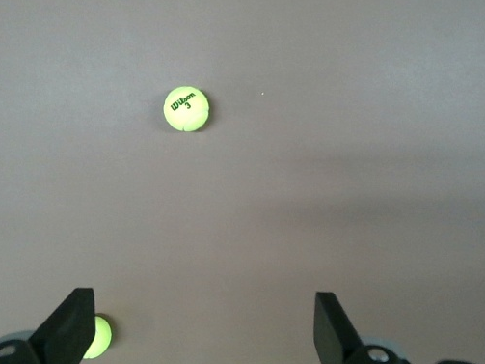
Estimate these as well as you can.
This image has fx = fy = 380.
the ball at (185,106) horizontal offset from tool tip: 5 centimetres left
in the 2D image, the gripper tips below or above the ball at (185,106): below
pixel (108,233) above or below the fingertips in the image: above
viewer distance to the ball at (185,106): 55 centimetres
